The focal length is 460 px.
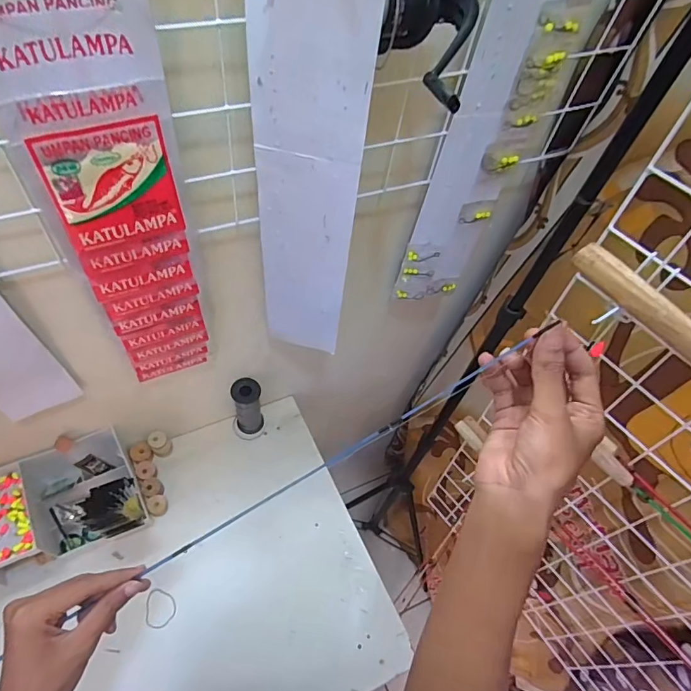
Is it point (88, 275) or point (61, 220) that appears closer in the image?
point (61, 220)

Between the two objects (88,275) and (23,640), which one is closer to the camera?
(23,640)

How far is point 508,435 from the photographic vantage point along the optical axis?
0.358m

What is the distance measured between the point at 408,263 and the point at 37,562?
27.80 inches

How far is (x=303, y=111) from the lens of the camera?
0.416 m

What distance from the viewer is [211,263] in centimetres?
54.3

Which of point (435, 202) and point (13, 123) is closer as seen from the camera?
point (13, 123)

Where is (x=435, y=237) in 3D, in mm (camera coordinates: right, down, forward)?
(116, -138, 649)

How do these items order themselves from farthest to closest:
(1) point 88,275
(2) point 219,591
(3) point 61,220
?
(2) point 219,591 → (1) point 88,275 → (3) point 61,220

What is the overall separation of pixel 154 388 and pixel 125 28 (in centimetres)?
44.6

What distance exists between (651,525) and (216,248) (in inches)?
25.99

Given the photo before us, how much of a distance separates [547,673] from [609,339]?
823 mm

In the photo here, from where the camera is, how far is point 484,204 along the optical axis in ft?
2.067

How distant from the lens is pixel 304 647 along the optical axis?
63.5 centimetres

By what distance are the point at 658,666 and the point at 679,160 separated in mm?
672

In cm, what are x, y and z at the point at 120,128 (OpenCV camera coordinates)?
(-17.8, -16.6, 37.6)

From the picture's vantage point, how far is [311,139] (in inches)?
16.98

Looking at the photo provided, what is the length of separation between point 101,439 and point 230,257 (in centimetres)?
37.5

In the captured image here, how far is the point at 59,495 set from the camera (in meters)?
0.655

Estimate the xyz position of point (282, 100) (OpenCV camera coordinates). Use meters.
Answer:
(-0.055, -0.199, 0.412)

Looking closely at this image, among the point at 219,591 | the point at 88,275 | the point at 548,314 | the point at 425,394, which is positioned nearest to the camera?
the point at 88,275

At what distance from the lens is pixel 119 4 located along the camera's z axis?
32.5 centimetres

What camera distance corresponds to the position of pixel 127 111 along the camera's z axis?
1.219 feet
